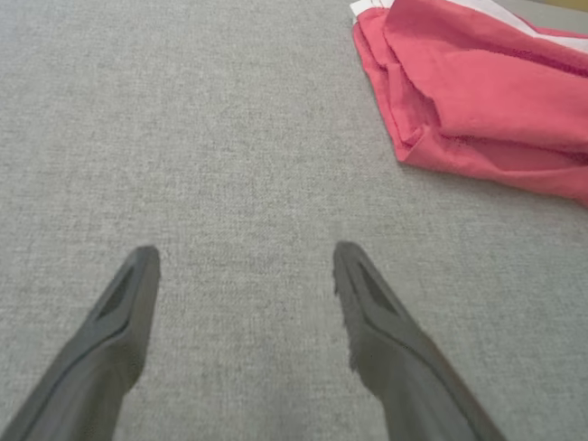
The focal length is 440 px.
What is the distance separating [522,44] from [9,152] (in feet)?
0.794

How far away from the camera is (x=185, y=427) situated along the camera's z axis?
0.120m

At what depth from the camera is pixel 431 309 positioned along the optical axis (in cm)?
16.0

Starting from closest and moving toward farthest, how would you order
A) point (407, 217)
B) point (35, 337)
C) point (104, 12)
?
point (35, 337) → point (407, 217) → point (104, 12)

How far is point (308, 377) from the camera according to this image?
136 mm

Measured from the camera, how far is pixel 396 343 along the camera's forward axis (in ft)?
0.256

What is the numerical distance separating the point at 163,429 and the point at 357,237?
9.4 centimetres

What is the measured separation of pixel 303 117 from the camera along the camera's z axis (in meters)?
0.207

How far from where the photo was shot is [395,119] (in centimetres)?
20.9

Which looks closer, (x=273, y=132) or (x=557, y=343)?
(x=557, y=343)

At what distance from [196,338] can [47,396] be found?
7.3cm

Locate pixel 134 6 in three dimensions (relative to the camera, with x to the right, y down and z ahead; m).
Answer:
(-0.093, -0.125, 0.247)

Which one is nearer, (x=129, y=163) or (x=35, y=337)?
(x=35, y=337)

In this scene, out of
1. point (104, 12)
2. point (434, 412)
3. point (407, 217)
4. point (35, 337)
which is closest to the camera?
point (434, 412)

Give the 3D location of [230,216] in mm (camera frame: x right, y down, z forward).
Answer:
(-24, -2, 163)

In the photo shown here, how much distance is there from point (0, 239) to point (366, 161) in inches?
5.73

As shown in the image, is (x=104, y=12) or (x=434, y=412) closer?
(x=434, y=412)

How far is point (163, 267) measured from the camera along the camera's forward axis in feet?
0.477

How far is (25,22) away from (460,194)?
9.19 inches

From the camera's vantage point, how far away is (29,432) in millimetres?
57

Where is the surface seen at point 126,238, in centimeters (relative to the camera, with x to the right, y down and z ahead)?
(-5.8, 0.6, 14.8)

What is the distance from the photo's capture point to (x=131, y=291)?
0.277ft

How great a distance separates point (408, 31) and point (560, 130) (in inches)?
3.88
